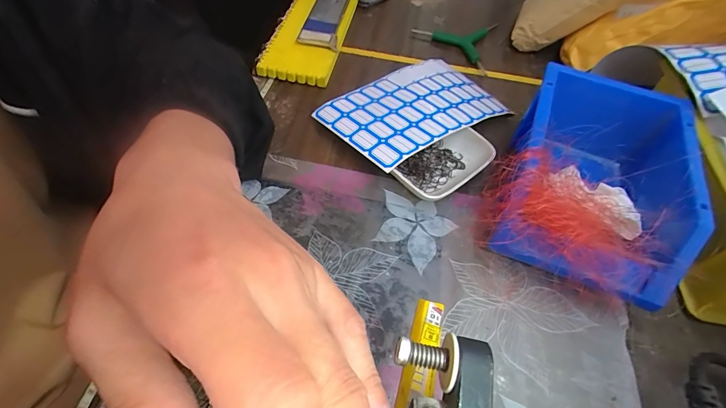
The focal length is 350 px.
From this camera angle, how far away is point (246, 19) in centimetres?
74.2

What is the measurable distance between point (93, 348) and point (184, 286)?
0.142ft

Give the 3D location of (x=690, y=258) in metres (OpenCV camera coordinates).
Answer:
(0.213, 0.035, 0.232)

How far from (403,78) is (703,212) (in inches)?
11.06

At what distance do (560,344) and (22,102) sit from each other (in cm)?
39.7

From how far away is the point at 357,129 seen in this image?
339 mm

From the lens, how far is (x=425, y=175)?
336 millimetres

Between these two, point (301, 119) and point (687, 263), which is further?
point (301, 119)

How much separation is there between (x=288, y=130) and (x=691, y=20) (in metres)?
0.434

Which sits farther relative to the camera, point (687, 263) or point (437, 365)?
point (687, 263)

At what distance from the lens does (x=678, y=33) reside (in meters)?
0.386

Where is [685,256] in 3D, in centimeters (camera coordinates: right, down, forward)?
(21.0, 3.4, 23.2)

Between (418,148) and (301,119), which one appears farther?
(301,119)

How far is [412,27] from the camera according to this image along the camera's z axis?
0.472 metres

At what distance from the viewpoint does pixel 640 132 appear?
0.331m

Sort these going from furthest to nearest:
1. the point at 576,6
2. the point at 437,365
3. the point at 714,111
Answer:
the point at 576,6
the point at 714,111
the point at 437,365

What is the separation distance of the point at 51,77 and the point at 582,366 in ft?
1.292

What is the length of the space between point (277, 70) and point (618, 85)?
0.335m

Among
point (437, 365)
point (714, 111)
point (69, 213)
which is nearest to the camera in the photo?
point (437, 365)

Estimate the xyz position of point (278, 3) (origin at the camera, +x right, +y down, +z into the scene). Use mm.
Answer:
(-162, -386, 679)

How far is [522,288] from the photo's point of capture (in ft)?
0.925

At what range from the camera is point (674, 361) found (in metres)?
0.256

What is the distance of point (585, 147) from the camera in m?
0.365
